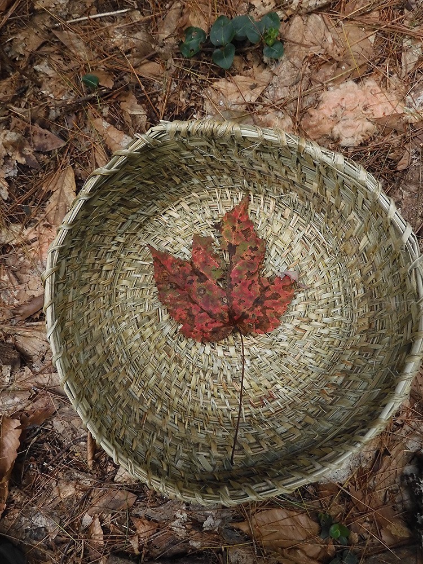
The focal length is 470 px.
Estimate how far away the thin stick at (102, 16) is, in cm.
33.6
